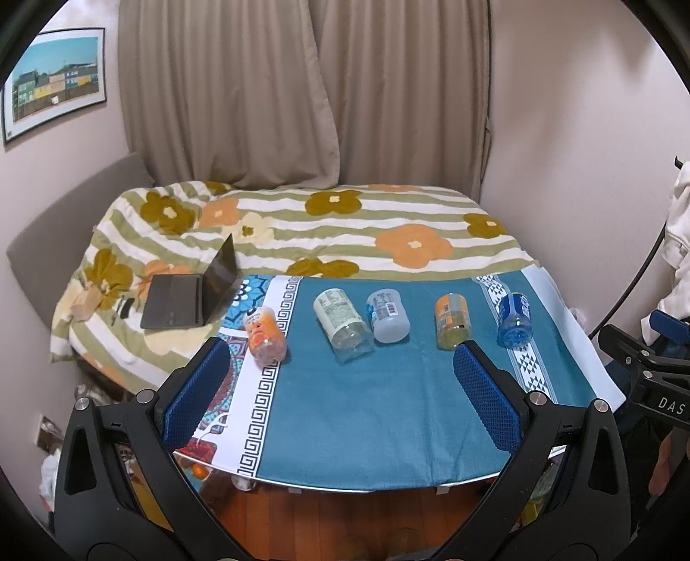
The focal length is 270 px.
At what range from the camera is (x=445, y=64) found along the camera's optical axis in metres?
1.106

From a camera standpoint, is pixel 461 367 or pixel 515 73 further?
pixel 515 73

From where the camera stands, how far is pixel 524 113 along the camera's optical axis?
36.21 inches

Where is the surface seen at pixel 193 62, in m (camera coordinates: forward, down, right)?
(0.960, -1.108, -0.818)

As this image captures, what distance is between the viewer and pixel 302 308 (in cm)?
49.5

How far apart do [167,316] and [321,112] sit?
3.650 feet

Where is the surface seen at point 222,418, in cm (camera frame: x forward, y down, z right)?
(31.3, 22.3, -17.6)

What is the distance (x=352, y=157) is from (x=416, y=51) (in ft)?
2.479

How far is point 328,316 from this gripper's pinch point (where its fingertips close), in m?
0.281

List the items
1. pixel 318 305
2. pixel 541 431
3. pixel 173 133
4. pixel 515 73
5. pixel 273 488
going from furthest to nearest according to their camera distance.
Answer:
pixel 173 133 > pixel 515 73 > pixel 318 305 > pixel 273 488 > pixel 541 431

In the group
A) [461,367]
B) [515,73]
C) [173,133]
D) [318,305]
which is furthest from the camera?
[173,133]

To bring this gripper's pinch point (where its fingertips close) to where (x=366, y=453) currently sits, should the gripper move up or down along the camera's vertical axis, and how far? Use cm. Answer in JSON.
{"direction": "down", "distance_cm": 20.8}

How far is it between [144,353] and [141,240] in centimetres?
54.1

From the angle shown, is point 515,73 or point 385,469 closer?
point 385,469

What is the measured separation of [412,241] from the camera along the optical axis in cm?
99.6

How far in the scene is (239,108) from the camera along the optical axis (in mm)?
1217

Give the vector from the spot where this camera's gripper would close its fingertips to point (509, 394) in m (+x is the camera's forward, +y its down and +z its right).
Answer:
(-0.060, 0.009, 0.057)

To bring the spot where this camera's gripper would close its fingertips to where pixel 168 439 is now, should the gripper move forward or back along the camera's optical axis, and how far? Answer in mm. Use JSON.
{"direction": "back", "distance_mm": 75}

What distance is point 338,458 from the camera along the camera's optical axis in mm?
277

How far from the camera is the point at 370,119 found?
1.328 meters

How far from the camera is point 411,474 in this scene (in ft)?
0.821

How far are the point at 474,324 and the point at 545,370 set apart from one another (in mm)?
172

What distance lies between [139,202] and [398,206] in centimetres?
122.7

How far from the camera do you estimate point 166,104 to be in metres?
1.063

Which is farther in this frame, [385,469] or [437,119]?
[437,119]

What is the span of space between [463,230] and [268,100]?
3.845 ft

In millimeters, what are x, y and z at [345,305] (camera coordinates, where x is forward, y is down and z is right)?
(418, 64, 3)
